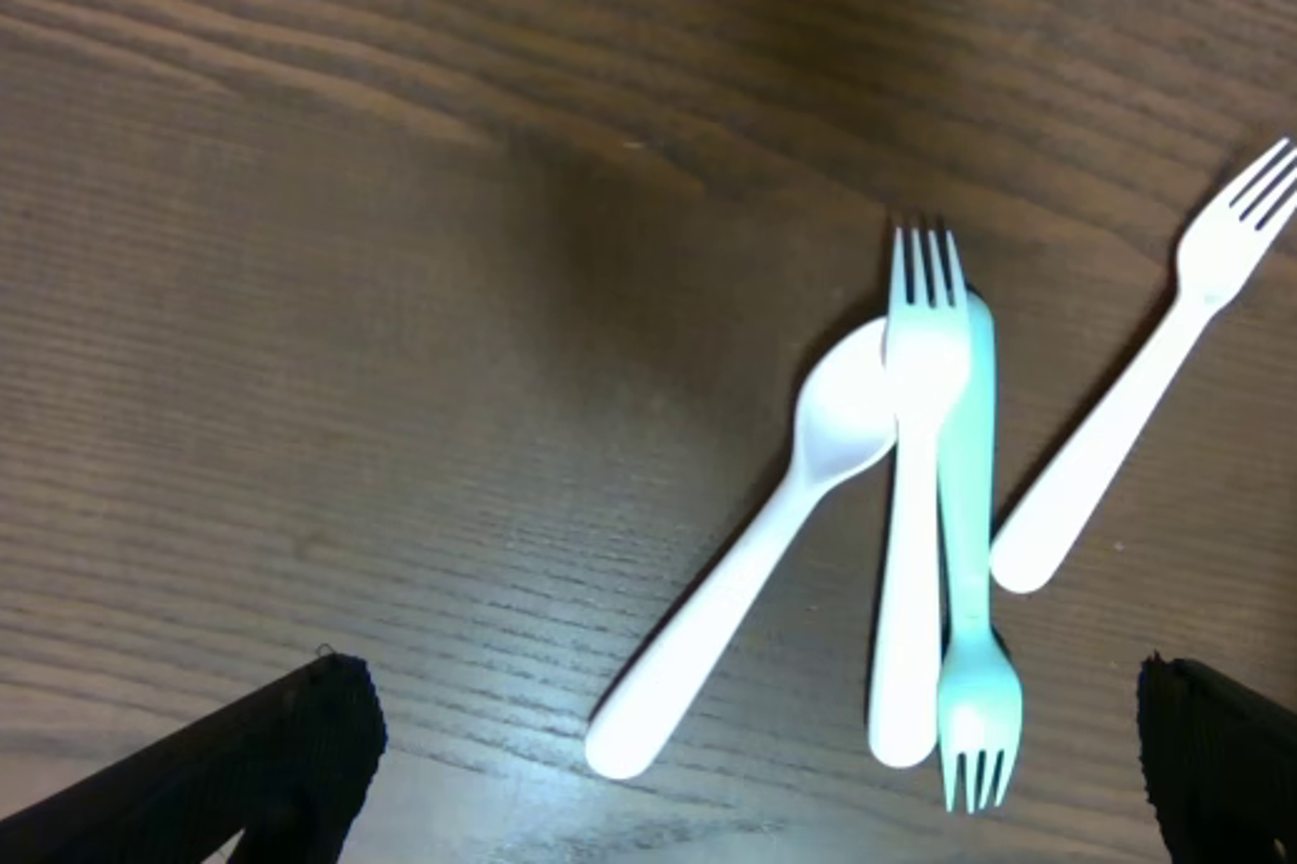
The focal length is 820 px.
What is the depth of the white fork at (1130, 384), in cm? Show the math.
Real size ~ 16.8 cm
Edges: (999, 581), (1290, 146)
Size in pixels = sqrt((1290 - 999)**2 + (581 - 146)**2) = 523 px
Depth = focal length * real size / size in pixels = 820 * 16.8 / 523 = 26.3 cm
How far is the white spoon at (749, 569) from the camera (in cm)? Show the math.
Real size ~ 14.5 cm
Edges: (619, 776), (883, 357)
Size in pixels = sqrt((883 - 619)**2 + (776 - 357)**2) = 495 px
Depth = focal length * real size / size in pixels = 820 * 14.5 / 495 = 24.0 cm
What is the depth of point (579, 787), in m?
0.241
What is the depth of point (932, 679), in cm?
24.4
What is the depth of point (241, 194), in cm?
22.7
